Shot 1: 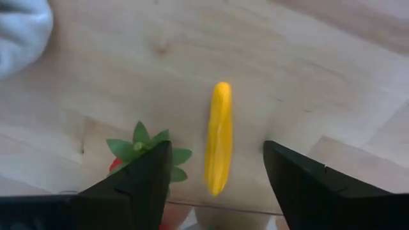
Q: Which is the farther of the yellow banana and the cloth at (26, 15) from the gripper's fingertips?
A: cloth
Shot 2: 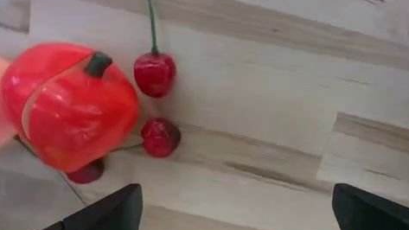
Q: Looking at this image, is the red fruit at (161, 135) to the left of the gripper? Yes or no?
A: Yes.
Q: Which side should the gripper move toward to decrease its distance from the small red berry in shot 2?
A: left
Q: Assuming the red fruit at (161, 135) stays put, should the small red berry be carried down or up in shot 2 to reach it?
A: up
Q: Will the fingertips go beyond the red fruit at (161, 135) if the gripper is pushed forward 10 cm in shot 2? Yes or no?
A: Yes.
